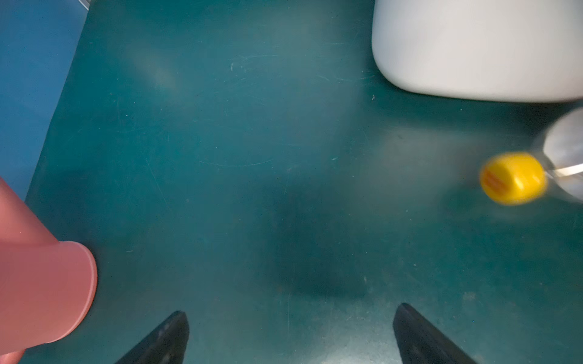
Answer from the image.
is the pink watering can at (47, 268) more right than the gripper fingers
no

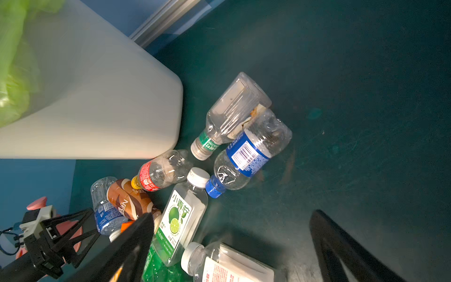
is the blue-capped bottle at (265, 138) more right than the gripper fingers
yes

